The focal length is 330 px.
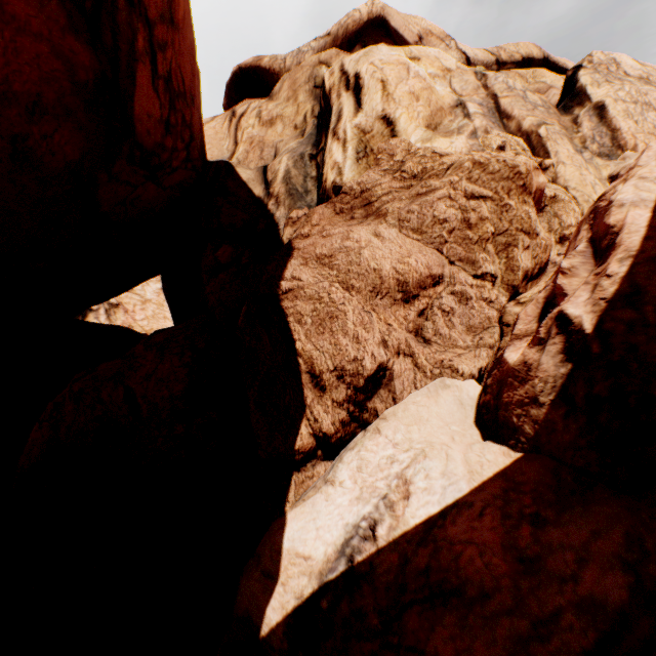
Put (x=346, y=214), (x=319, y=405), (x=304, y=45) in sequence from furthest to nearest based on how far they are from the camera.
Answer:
(x=304, y=45), (x=346, y=214), (x=319, y=405)

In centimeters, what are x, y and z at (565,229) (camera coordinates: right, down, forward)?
(387, -162, 536)

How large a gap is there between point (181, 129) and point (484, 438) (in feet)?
23.1

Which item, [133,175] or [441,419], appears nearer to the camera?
[441,419]

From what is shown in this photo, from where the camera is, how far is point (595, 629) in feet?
5.65

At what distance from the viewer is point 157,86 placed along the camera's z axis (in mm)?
5387

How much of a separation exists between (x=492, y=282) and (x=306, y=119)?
24.9 feet

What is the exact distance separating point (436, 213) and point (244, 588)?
15.7ft

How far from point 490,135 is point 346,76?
3.18 metres

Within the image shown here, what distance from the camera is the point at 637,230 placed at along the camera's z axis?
2389 millimetres

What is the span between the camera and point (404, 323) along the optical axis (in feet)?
13.6

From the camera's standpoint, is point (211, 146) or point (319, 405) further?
point (211, 146)

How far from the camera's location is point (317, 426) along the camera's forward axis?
385cm

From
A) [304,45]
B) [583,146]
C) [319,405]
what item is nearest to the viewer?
[319,405]

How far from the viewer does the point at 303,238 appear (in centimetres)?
567

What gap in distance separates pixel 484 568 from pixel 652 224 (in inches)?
105

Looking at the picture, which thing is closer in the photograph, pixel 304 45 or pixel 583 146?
pixel 583 146

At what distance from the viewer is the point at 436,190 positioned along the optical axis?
4.62 metres

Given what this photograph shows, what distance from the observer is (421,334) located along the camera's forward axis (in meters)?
4.24

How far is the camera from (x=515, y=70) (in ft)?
48.1

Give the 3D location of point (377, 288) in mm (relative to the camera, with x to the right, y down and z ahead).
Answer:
(641, -509, 4227)

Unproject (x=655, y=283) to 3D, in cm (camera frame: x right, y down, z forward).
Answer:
(213, -29, 213)

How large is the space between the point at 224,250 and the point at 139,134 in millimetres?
2197
